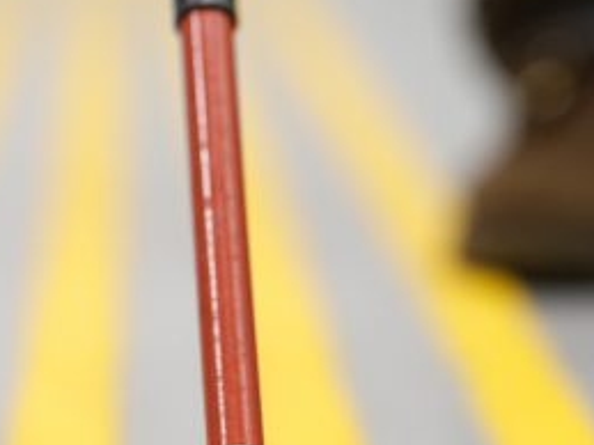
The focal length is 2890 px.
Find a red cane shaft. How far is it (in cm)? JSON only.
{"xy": [221, 232], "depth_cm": 86.3}
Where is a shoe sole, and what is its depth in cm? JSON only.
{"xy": [574, 253], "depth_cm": 132.4}
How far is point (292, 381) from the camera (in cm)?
116.7
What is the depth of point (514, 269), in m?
1.375
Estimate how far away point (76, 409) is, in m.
1.116
